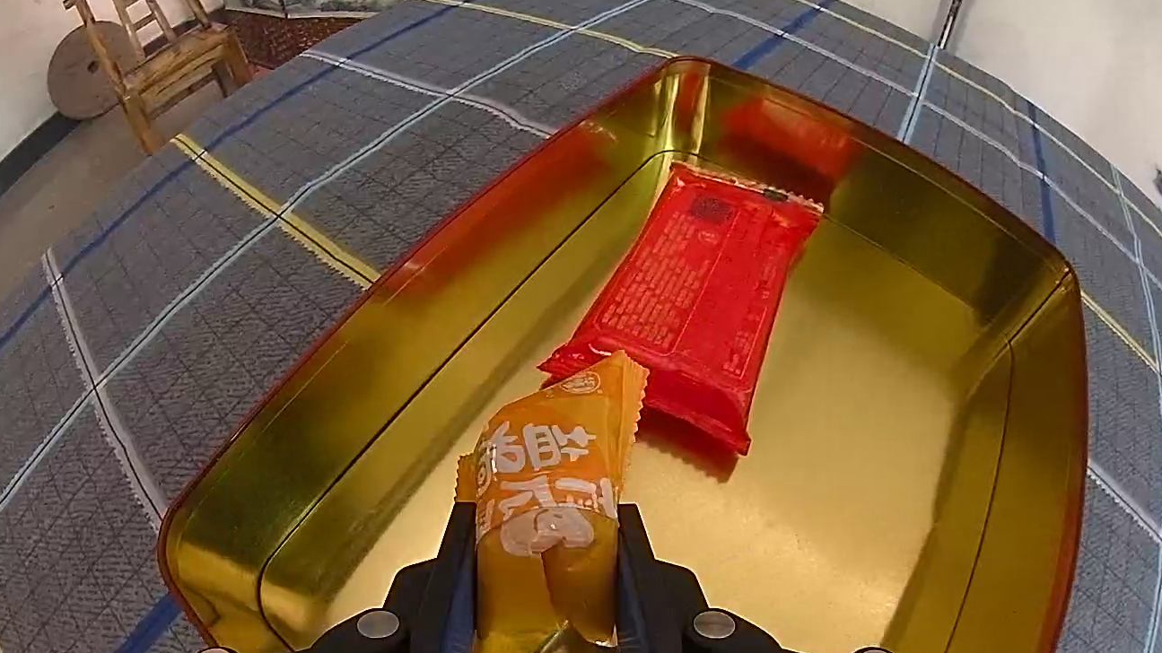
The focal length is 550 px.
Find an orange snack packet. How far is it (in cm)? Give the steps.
Position in the image: (541, 479)
Endpoints: (476, 518), (616, 536)
Apparent size = sqrt((616 - 476)^2 + (536 - 518)^2) = 141 px
Actual size: about 2.6 cm
Depth = focal length * actual size / apparent size = 550 * 2.6 / 141 = 10.1 cm
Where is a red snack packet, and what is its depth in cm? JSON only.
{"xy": [691, 300], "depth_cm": 16.3}
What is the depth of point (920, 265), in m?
0.182
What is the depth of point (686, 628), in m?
0.074
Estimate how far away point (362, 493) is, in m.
0.149
